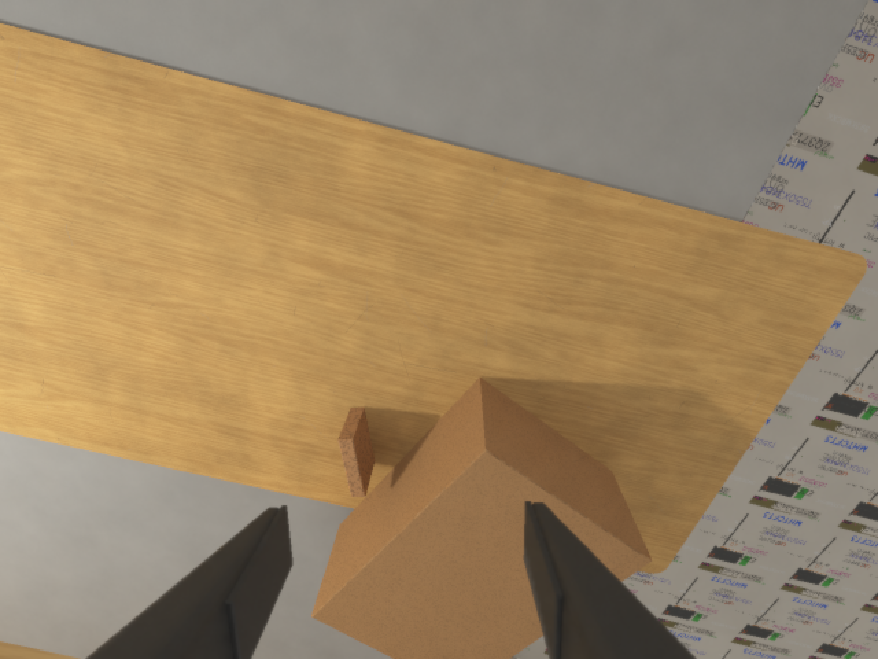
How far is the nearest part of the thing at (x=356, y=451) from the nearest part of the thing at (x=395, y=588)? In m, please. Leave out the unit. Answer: 0.017
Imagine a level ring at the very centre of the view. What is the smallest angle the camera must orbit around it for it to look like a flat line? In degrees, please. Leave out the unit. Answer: 66
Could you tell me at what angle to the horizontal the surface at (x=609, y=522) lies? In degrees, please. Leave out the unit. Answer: 89
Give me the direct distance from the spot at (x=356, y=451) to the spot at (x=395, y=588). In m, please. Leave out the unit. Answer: 0.100
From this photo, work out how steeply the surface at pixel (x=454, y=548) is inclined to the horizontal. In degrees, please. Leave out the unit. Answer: 0
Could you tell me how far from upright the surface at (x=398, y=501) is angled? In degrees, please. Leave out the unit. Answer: 0
